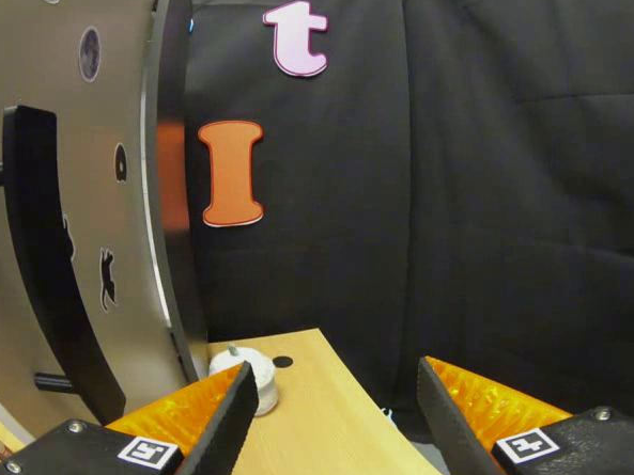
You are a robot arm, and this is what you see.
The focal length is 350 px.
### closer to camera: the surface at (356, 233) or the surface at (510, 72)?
The surface at (510, 72).

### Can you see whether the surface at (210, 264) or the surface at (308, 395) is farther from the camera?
The surface at (210, 264).

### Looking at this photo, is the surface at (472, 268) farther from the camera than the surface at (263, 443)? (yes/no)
Yes.

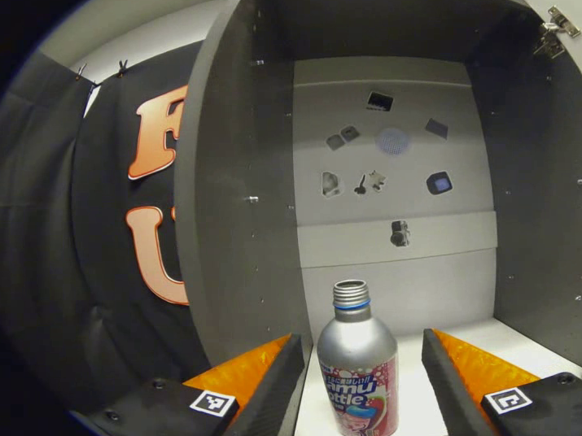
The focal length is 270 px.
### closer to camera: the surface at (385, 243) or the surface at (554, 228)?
The surface at (554, 228).

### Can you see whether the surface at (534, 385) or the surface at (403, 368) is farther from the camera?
The surface at (403, 368).

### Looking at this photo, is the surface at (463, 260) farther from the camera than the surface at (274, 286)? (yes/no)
Yes.

